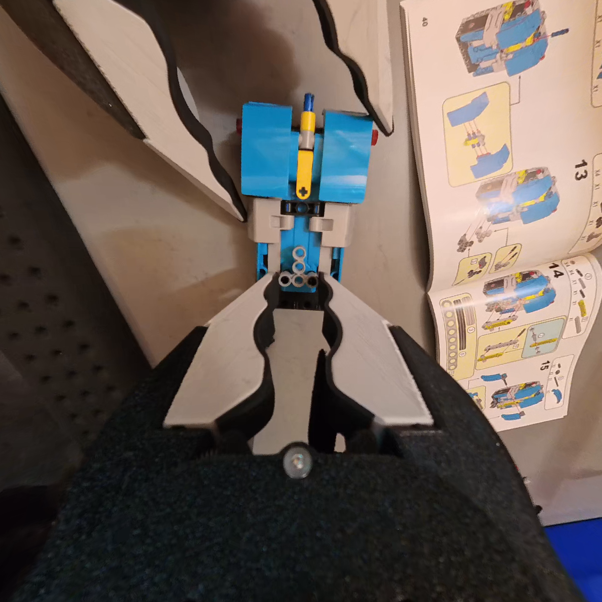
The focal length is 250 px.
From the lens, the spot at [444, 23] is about 15 cm away.
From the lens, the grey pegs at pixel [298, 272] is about 15 cm away.
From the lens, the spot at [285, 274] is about 15 cm away.
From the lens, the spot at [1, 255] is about 17 cm away.
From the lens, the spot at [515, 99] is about 16 cm away.
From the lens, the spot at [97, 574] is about 4 cm away.
